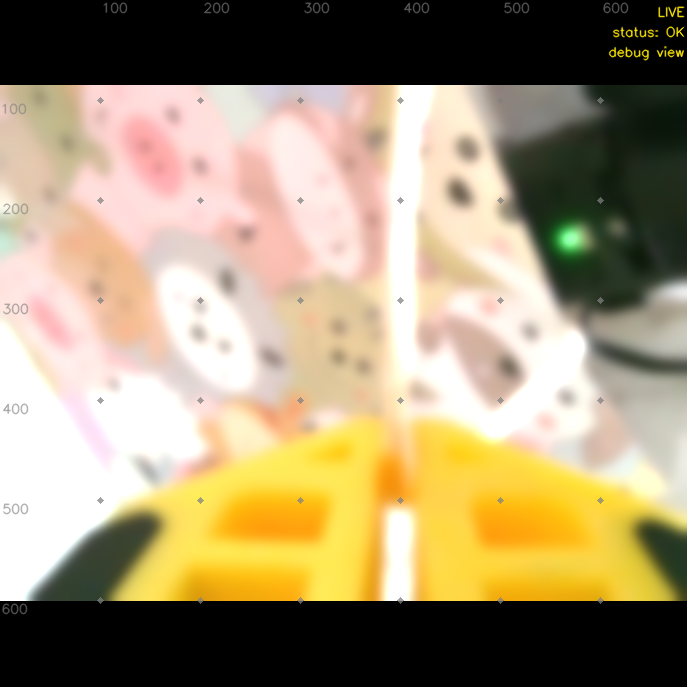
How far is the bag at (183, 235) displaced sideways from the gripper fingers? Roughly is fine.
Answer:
left: 3 inches
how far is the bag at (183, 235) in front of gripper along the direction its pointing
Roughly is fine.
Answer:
5 inches
